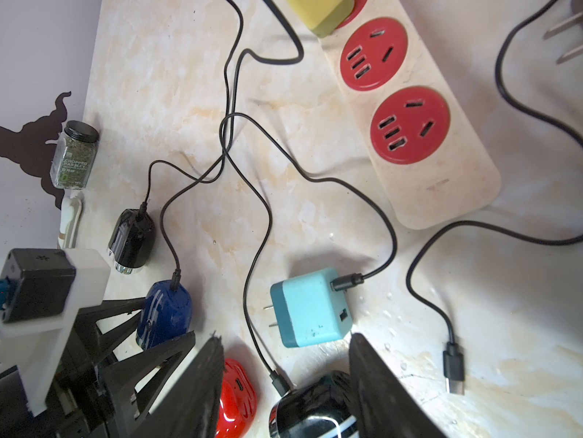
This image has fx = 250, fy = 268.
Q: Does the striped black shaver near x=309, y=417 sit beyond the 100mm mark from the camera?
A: Yes.
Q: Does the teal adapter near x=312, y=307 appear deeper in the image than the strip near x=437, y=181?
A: Yes.
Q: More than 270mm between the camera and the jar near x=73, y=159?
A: Yes.
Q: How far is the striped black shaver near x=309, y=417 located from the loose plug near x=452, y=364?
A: 89mm.
